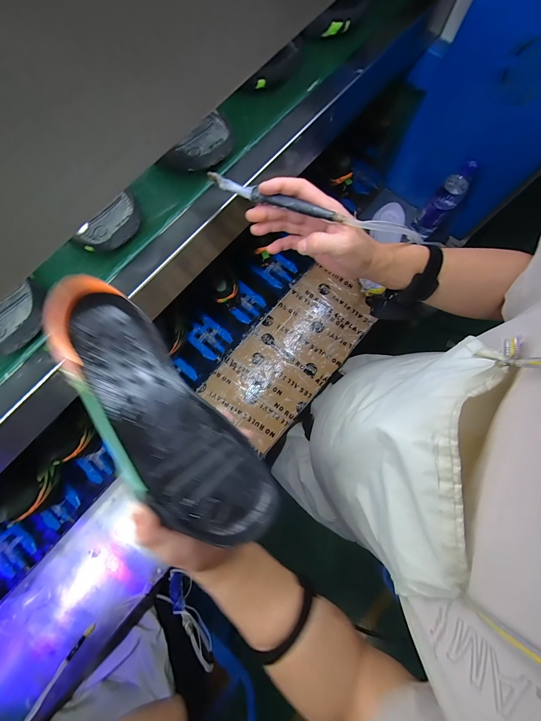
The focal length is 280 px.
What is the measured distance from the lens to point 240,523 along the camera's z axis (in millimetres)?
264

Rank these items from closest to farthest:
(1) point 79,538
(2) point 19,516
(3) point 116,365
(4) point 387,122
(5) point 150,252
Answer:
(3) point 116,365 → (5) point 150,252 → (2) point 19,516 → (1) point 79,538 → (4) point 387,122

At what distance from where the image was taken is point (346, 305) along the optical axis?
2.608ft

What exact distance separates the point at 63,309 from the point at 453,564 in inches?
14.77

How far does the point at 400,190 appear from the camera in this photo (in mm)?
981

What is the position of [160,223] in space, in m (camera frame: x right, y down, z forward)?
(-0.157, -0.195, 0.397)

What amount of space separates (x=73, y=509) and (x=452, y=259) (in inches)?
39.02

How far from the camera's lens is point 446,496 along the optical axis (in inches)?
8.11

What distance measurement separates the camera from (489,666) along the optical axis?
17.1 centimetres

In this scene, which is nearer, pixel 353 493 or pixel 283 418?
pixel 353 493

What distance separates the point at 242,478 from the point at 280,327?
0.539 metres

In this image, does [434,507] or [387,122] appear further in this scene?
[387,122]

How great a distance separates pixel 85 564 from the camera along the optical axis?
660 mm

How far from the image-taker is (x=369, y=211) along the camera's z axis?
3.216ft

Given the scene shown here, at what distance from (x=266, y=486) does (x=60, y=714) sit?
3.139 ft

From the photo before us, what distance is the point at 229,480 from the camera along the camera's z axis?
0.919 feet

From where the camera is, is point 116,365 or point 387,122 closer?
point 116,365

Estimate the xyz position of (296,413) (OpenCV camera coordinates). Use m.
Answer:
(0.068, 0.137, 0.725)

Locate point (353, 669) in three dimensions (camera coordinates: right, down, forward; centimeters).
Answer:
(8.9, 32.9, 29.7)

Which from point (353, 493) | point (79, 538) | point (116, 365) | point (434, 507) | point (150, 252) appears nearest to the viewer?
point (434, 507)

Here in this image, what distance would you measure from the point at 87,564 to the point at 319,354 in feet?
2.509

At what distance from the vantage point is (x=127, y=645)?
0.727 meters

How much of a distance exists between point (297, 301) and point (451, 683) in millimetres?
722
